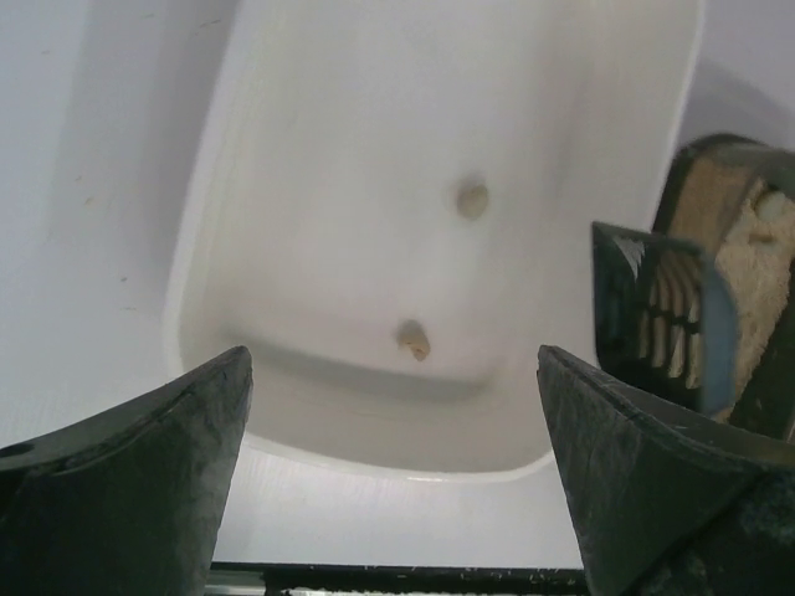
Is the white tub at (311,149) left or right of the gripper, and by how much?
Options: right 0.066 metres | left 0.066 metres
left 0.066 metres
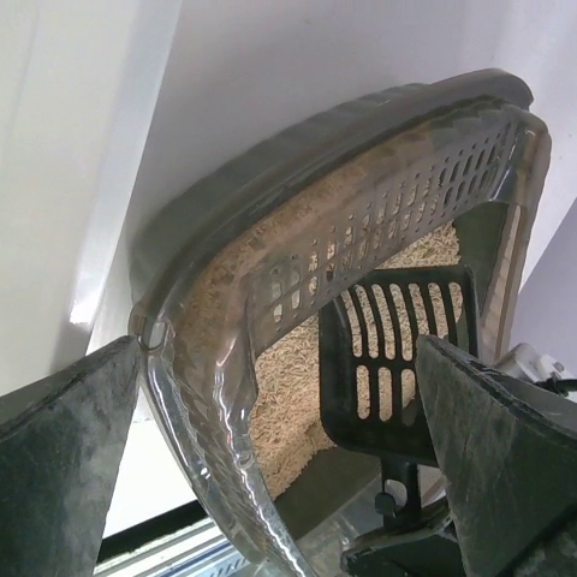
Is the slotted black scoop at (394,361) left or right of the gripper, and by how much?
Options: right 0.066 metres | left 0.066 metres
right 0.066 metres
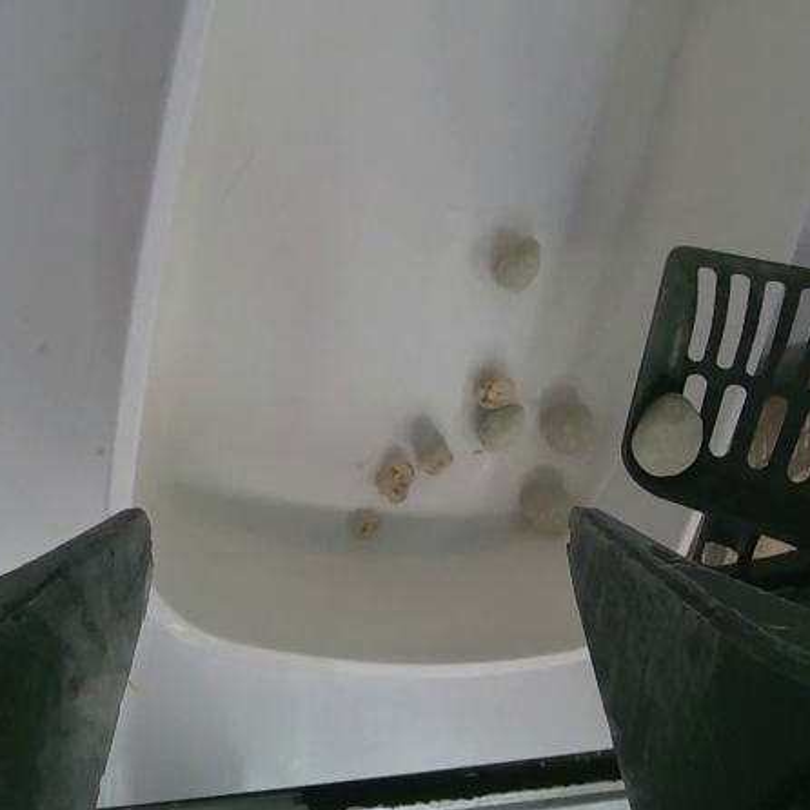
Is the slotted scoop at (663,373) left or right of the gripper, and by how much?
Options: right 0.123 metres | left 0.123 metres
right 0.123 metres
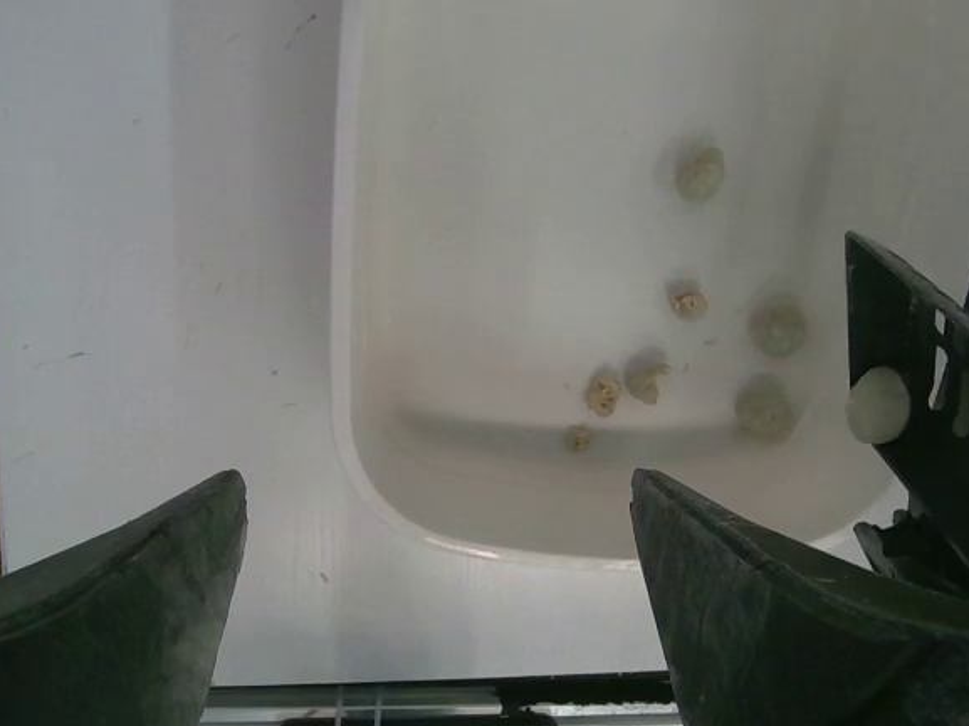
Is the scoop at (914,387) left or right of the gripper, and by how much?
Options: left 0.158 metres | right 0.158 metres
right 0.158 metres
